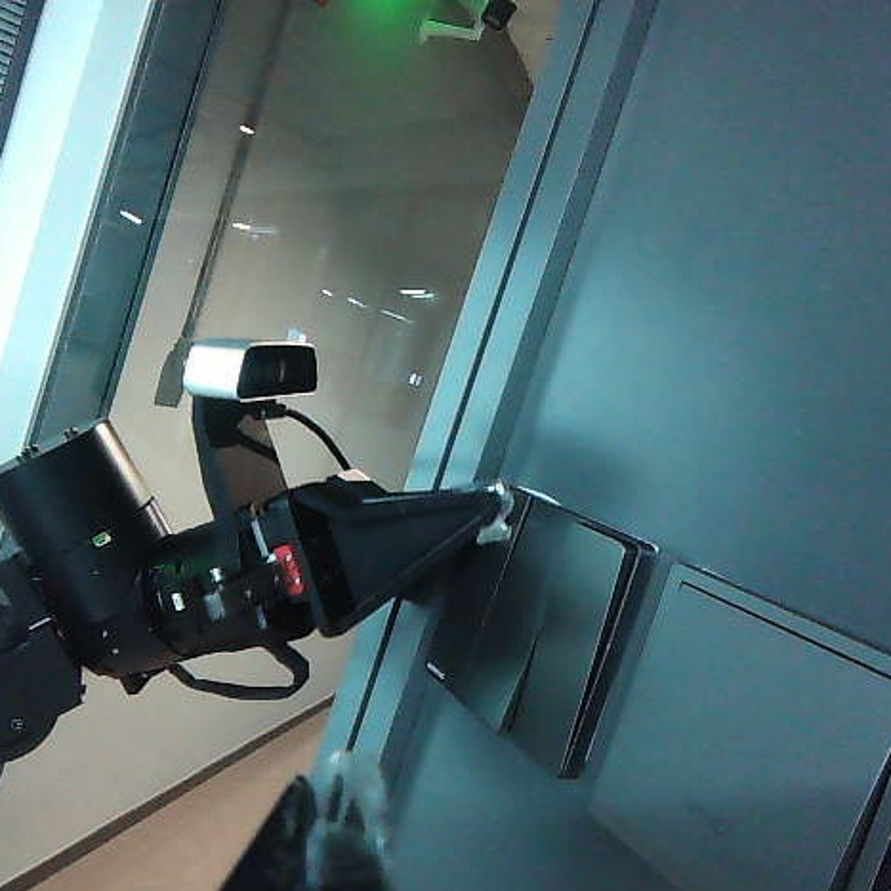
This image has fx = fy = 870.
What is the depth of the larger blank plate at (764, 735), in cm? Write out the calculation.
True size ~ 7.6 cm
Edge pixels: (620, 711), (861, 822)
Size in pixels = sqrt((861 - 620)**2 + (822 - 711)**2) = 265 px
Distance from the camera = focal length * true size / size in pixels = 870 * 7.6 / 265 = 25.0 cm
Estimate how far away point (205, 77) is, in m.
1.399
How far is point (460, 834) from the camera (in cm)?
32.6
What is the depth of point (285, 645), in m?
0.360
